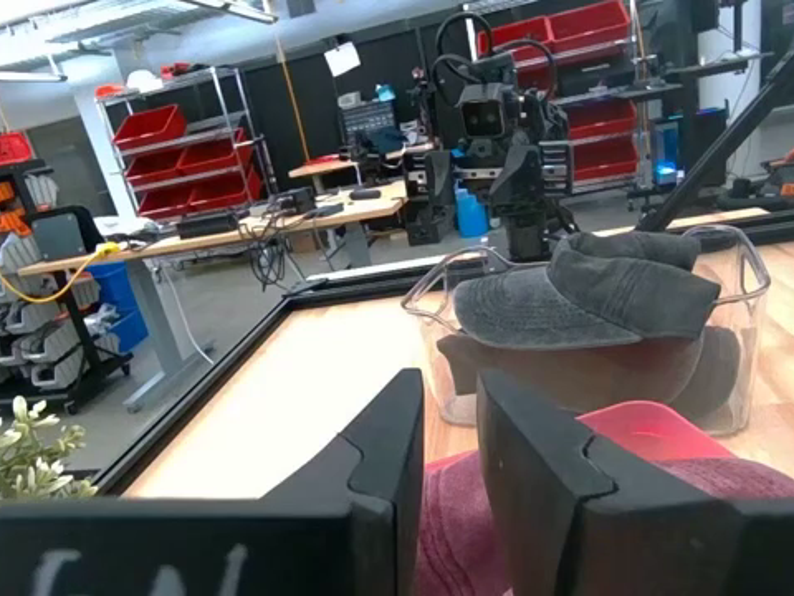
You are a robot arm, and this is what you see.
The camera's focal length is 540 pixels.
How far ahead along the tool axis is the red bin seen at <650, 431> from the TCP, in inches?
Roughly 6.2 in.
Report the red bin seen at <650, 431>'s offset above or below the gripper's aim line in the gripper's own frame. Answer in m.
Go 0.112 m down.
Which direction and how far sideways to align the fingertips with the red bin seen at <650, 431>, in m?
Close to 0.126 m to the right.
